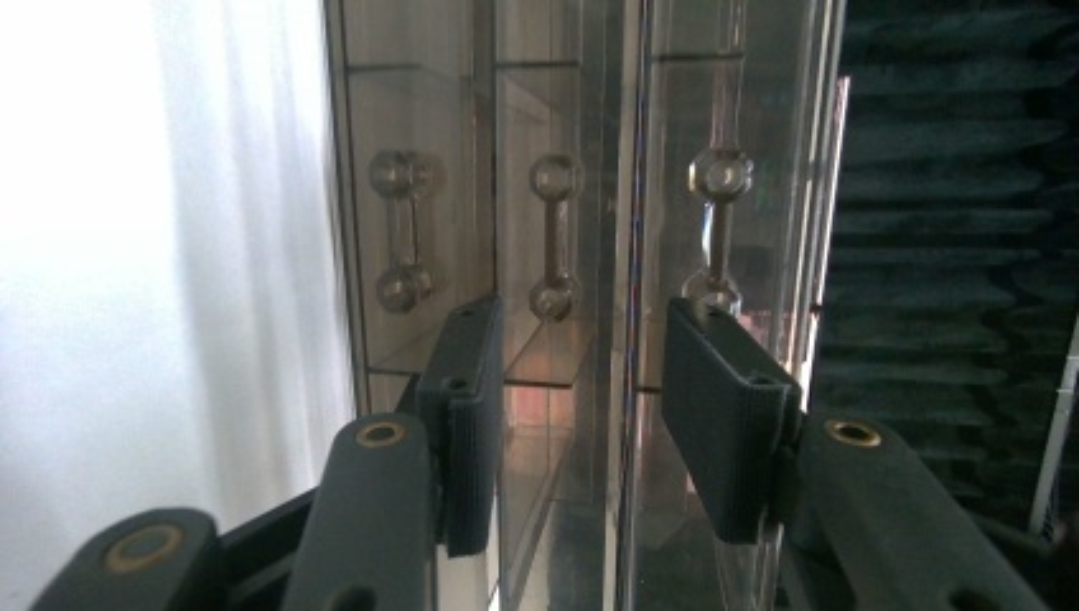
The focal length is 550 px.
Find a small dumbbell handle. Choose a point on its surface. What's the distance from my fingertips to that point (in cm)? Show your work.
Where the fingertips would meet: pixel (581, 347), depth ≈ 11.2 cm
Small dumbbell handle: pixel (553, 235), depth ≈ 12.0 cm
Ahead = object depth - fingertip depth = 12.0 - 11.2 = 0.8 cm
Right of the fingertips ≈ -0.5 cm
Down from the fingertips ≈ -2.4 cm
Distance = sqrt(ahead^2 + right^2 + down^2) = sqrt(0.8^2 + (-0.5)^2 + (-2.4)^2) = 2.6 cm
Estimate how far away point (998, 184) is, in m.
1.57
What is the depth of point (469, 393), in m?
0.07
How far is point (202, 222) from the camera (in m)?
0.09
